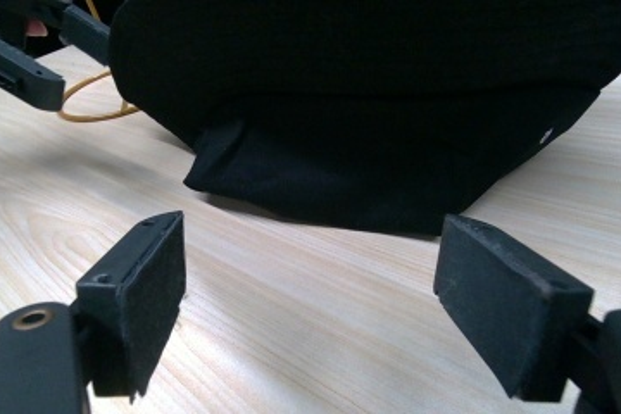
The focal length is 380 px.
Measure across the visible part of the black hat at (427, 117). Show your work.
True size ≈ 23.5 cm
Edge pixels: (154, 117), (578, 117)
Apparent size = 578 − 154 = 424 px
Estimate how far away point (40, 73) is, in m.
0.202
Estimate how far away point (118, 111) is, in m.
0.376
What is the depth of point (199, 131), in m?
0.236
